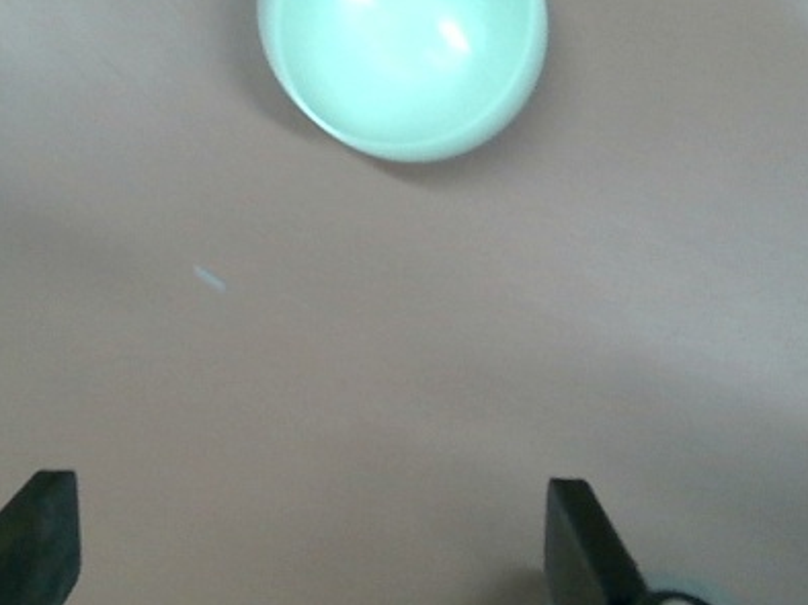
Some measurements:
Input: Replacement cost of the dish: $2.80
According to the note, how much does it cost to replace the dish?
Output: $2.80
Input: Give me the fingertip distance to the green bowl at (402,17).
Output: about 315 mm
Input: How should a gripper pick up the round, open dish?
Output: Pinch it gently by the rim.
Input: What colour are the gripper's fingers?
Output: Black or very dark
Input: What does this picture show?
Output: A shiny mint-green bowl sits on a plain greyish-brown surface, with the dark fingers of a gripper at the bottom corners.
